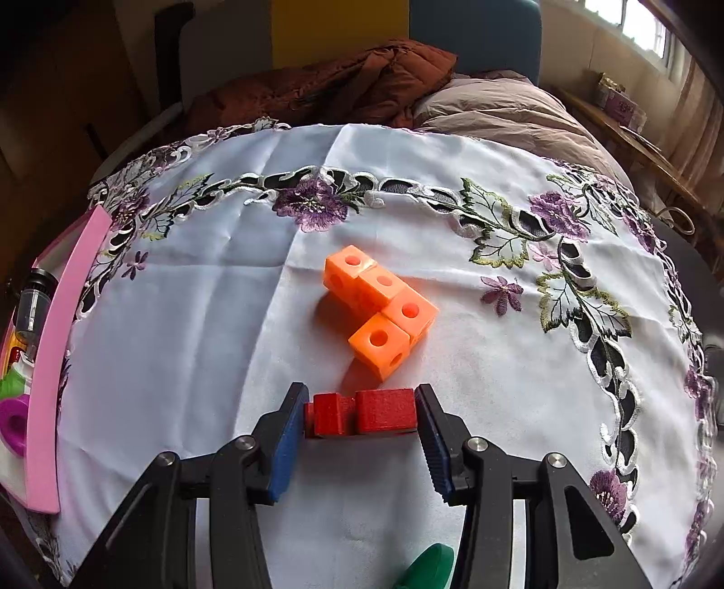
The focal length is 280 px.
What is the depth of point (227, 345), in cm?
13.8
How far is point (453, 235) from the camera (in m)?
0.172
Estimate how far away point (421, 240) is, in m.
0.171
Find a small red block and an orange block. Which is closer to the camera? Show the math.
Small red block: pixel (383, 410), depth: about 9.7 cm
Orange block: pixel (380, 344), depth: about 12.3 cm
Comparison: 9.7 < 12.3
Answer: small red block
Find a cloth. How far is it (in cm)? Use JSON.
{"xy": [564, 336], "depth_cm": 13.6}
